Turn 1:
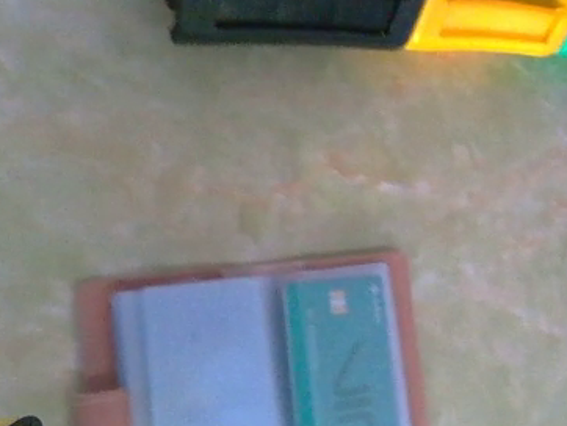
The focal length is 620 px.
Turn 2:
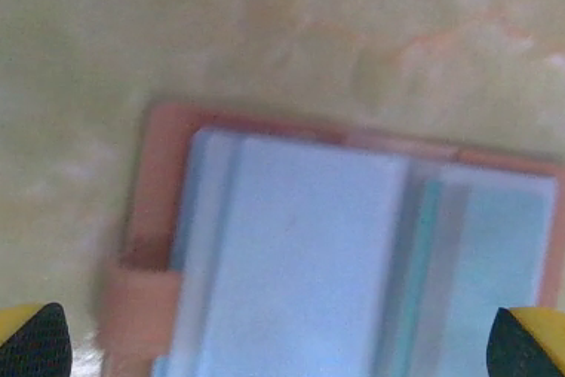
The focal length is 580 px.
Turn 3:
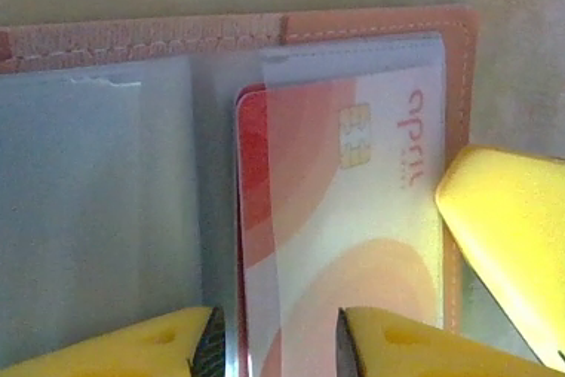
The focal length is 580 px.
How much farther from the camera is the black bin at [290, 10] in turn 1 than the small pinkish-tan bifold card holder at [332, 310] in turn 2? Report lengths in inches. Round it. 4
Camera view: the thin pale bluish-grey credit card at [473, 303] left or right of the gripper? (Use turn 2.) right
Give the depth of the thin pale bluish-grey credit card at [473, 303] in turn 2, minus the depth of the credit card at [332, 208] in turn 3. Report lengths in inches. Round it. 3
